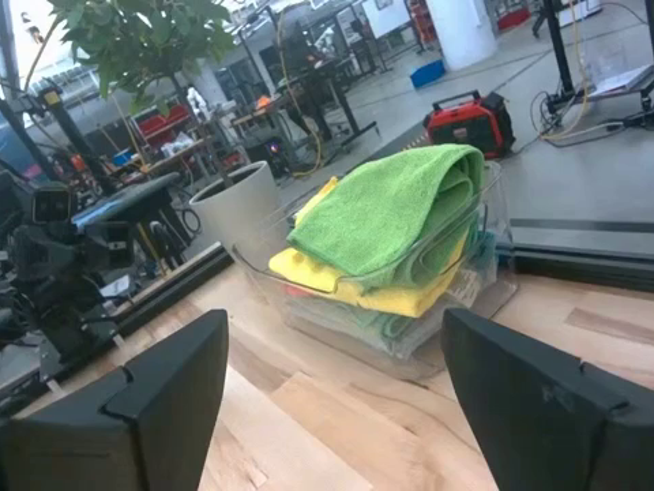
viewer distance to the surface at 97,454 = 47mm
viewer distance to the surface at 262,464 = 332mm
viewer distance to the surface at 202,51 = 602mm
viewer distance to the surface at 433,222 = 323mm
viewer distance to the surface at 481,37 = 4846mm
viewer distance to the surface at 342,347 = 423mm
